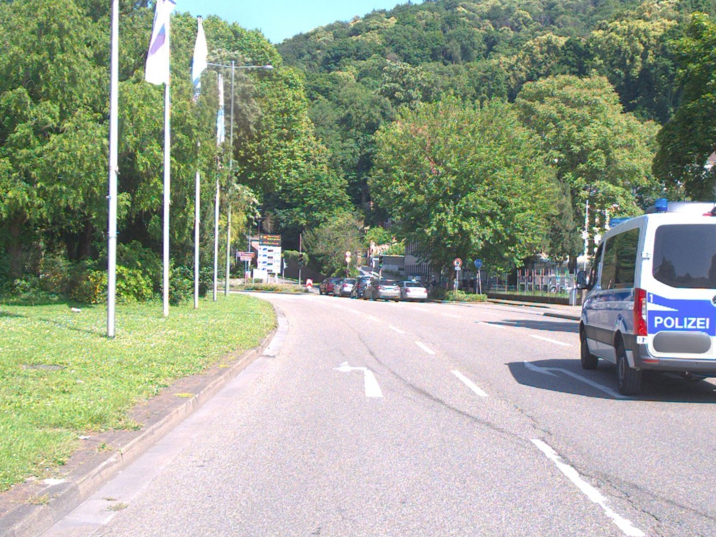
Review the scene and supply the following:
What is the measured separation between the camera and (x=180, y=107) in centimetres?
2657

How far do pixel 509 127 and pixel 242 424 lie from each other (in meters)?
58.4

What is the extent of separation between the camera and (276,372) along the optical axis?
43.8 feet

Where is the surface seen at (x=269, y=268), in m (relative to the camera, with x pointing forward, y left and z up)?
(77.07, 8.27, -0.02)

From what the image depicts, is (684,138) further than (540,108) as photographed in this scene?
No

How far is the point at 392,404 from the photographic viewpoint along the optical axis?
9984mm

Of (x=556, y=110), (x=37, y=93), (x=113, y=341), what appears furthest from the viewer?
(x=556, y=110)

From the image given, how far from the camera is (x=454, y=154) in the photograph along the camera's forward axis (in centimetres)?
5751

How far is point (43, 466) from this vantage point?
5.94m

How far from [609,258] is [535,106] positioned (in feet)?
217

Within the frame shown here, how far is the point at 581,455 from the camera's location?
276 inches

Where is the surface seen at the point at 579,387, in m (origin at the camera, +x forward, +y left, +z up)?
(11.57, -3.16, -1.61)

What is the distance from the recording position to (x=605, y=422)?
8702 mm

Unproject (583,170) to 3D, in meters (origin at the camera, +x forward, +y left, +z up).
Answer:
(72.72, -20.08, 8.38)

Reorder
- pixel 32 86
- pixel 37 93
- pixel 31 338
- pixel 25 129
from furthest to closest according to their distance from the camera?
pixel 37 93 > pixel 32 86 > pixel 25 129 > pixel 31 338

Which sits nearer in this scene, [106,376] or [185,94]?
[106,376]

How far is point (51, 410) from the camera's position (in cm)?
780

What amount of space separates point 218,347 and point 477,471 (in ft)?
30.0

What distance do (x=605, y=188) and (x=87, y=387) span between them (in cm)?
6746

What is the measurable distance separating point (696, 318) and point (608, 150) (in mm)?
65617

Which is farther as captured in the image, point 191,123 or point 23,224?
point 23,224

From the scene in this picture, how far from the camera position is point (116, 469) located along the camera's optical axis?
20.9 ft

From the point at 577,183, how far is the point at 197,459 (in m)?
69.0
